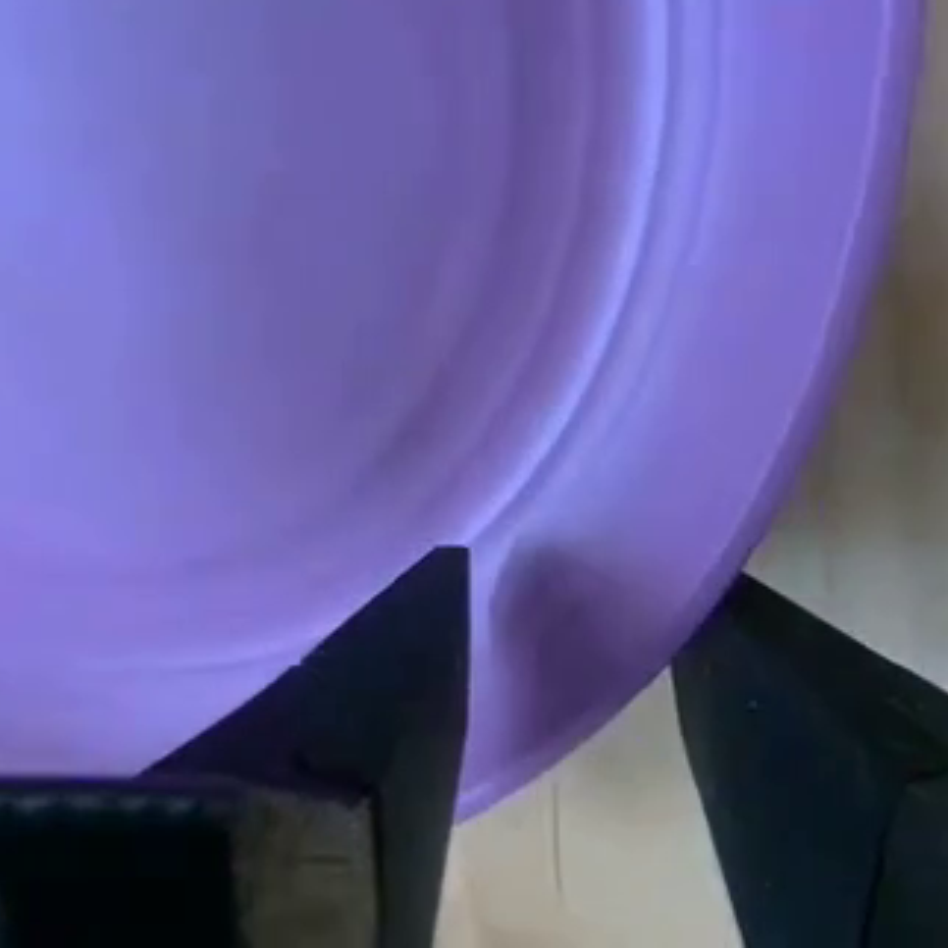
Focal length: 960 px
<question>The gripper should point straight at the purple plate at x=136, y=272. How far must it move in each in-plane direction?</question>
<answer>Move the gripper 5.2 centimetres left and 3.4 centimetres up.</answer>
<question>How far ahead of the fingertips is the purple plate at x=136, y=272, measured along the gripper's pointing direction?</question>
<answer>1.5 centimetres ahead.</answer>
